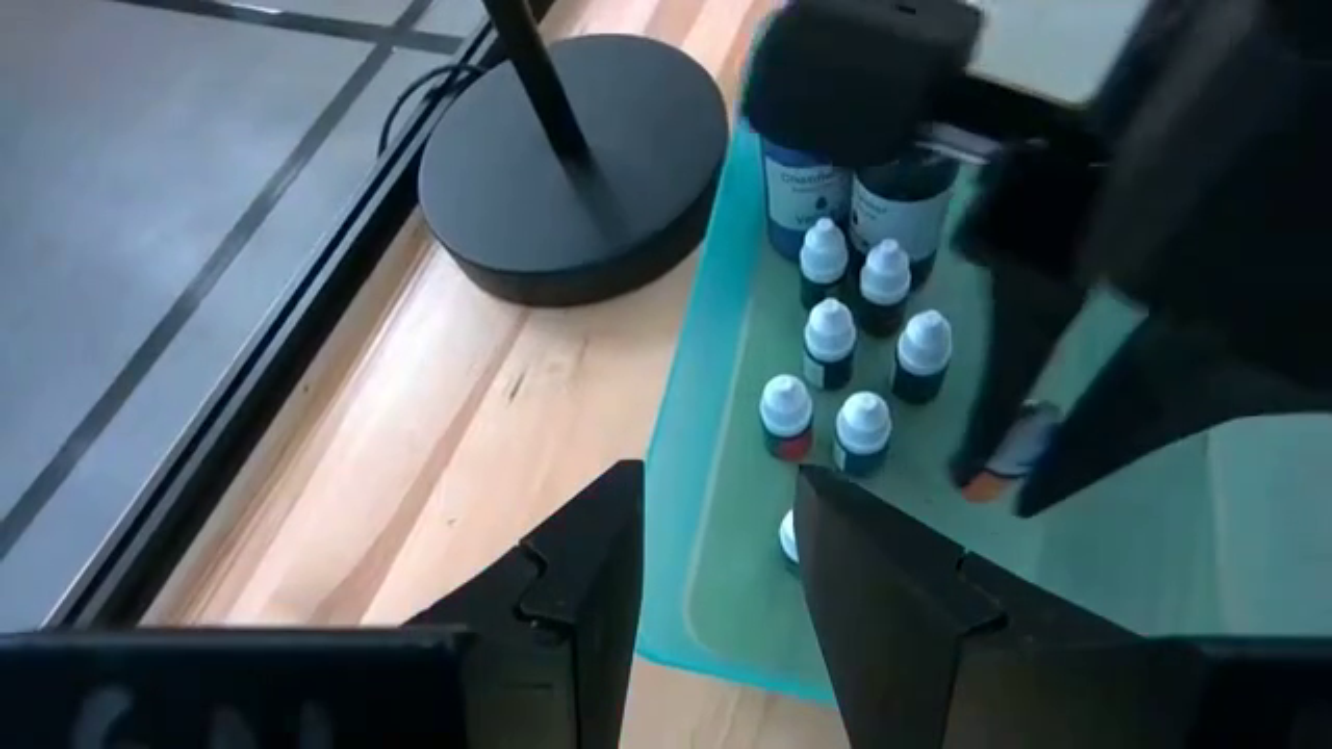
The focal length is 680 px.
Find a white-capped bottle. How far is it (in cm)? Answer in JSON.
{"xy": [862, 415], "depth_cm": 21.9}
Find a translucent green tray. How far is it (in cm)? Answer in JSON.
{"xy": [1187, 548], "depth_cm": 21.9}
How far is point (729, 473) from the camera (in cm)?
26.1
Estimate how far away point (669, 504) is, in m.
0.259
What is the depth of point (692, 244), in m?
0.306
